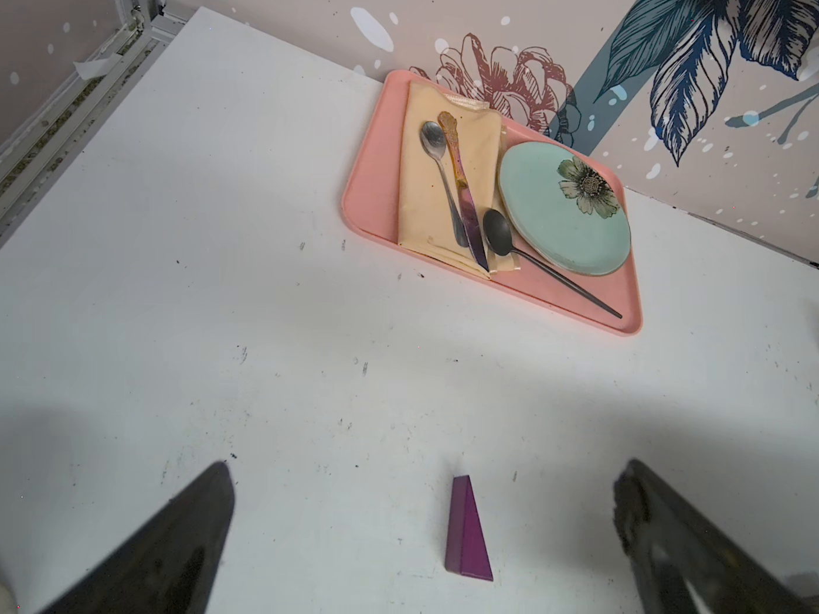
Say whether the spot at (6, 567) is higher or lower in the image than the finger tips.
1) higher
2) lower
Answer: 2
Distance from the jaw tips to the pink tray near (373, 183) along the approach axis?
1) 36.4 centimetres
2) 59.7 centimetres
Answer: 1
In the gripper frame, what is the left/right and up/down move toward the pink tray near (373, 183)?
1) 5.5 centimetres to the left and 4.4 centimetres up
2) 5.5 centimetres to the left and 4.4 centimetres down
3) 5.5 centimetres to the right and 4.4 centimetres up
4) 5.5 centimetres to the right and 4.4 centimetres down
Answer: 2
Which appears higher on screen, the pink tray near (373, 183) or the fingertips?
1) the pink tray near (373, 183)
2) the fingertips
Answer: 1
